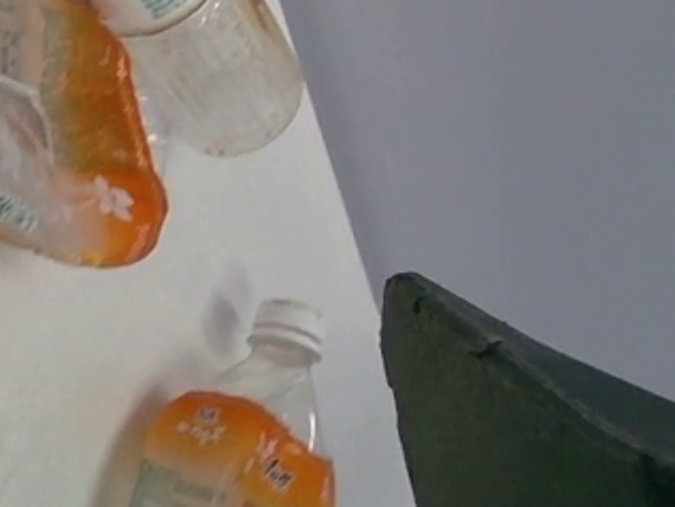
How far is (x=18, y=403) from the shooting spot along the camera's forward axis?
283 mm

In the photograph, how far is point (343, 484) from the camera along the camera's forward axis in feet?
1.98

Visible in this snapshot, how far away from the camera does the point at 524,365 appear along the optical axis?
0.350ft

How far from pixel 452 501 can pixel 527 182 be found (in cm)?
40.3

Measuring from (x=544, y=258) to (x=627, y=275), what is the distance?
0.04 meters

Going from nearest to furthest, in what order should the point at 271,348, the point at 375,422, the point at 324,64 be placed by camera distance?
the point at 271,348, the point at 324,64, the point at 375,422

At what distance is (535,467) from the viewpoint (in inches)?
3.84

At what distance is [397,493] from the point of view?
0.72 m

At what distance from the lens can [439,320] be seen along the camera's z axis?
0.415 feet

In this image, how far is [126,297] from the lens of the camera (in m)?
0.34

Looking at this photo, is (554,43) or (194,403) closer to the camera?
(194,403)

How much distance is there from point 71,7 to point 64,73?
23 mm

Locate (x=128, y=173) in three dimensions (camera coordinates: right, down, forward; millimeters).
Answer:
(-57, -22, 245)

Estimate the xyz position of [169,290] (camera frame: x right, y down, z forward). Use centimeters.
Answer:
(-6.8, 1.5, 36.7)

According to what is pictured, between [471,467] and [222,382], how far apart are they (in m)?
0.27

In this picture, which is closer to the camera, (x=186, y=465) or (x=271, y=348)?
(x=186, y=465)

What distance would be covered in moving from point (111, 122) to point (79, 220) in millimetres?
37

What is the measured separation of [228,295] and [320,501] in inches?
3.75

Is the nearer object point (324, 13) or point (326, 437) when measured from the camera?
point (324, 13)

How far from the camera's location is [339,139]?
522mm

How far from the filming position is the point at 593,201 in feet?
1.67

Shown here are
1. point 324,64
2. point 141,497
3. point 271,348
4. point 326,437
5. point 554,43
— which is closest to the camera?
point 141,497

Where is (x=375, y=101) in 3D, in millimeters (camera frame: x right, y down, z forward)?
(18, -79, 490)
